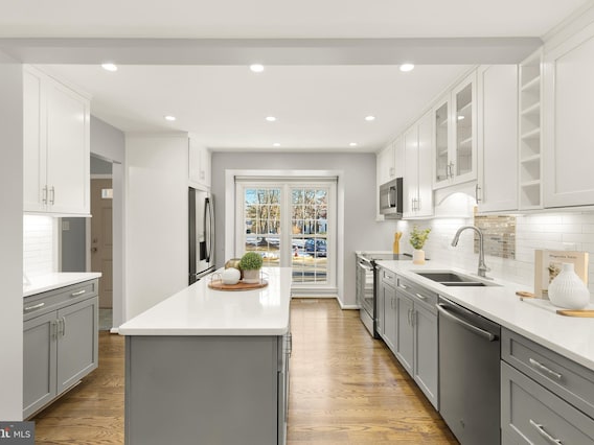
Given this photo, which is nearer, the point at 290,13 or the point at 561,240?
the point at 290,13

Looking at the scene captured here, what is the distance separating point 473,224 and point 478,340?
1.65m

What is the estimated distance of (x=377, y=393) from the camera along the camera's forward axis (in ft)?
9.18

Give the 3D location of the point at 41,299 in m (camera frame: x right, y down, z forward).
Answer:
(-1.76, 0.53, 2.41)

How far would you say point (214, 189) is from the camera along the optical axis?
5395 mm

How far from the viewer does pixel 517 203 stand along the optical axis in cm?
205

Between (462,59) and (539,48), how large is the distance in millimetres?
383

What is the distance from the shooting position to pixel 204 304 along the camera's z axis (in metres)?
1.92

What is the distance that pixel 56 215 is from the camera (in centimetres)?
276

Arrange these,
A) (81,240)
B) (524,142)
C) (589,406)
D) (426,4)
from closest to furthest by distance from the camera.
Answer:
(589,406)
(426,4)
(524,142)
(81,240)

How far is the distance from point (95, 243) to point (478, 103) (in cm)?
545

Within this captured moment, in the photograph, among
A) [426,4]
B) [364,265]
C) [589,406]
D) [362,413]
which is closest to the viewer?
[589,406]

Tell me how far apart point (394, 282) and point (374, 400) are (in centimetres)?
109

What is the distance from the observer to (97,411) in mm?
2553

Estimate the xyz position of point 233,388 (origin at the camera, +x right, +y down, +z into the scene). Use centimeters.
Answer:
(-28, 72, 152)

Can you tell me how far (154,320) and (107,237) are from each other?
4500 millimetres

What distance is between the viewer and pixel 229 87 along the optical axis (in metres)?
2.88

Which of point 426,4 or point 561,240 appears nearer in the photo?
point 426,4

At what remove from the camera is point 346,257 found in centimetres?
548

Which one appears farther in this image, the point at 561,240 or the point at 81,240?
the point at 81,240

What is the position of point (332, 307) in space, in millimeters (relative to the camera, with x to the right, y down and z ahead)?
(559, 1357, 5551)

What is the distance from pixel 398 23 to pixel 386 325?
2.85 m

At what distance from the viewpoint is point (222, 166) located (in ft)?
17.8
